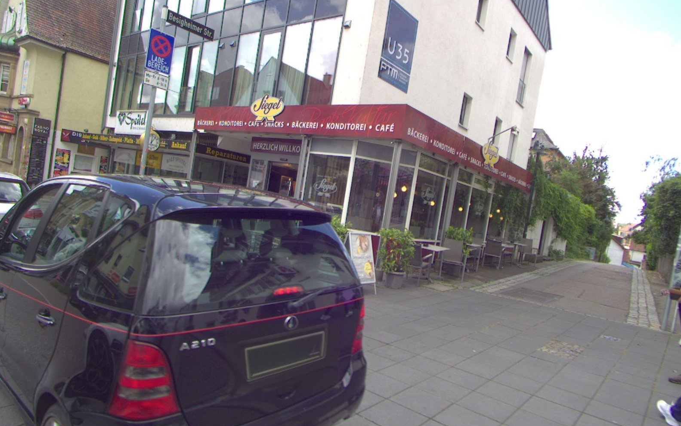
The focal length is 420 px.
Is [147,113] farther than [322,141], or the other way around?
[147,113]

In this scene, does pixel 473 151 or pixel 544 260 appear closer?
pixel 473 151

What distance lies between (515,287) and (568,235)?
12.2 meters

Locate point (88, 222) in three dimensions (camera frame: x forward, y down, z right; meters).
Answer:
(2.72, 0.06, -1.62)

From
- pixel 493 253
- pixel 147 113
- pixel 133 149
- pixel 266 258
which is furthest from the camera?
pixel 133 149

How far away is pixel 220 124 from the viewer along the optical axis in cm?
1303

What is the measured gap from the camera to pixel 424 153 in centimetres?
1027

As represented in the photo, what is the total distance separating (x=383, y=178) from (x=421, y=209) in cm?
836

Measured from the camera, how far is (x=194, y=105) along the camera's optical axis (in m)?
15.5

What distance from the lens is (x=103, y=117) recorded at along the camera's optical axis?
66.8ft

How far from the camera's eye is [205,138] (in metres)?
16.7

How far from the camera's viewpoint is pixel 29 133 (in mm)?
20270

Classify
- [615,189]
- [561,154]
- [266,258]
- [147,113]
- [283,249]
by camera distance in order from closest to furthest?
[283,249] → [266,258] → [147,113] → [615,189] → [561,154]

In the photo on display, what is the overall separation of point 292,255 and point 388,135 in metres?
6.80

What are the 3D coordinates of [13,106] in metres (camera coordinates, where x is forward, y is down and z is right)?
(22.15, -5.35, -17.05)

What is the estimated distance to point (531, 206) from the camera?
642 inches

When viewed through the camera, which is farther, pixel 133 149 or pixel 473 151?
pixel 133 149

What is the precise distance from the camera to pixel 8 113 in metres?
22.0

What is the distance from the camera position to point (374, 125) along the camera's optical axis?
9.36 m

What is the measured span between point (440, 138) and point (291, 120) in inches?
150

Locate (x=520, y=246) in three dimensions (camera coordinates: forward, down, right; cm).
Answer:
(1664, 125, 706)

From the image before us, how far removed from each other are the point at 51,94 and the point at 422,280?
67.6 ft

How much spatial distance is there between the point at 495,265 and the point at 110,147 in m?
18.3
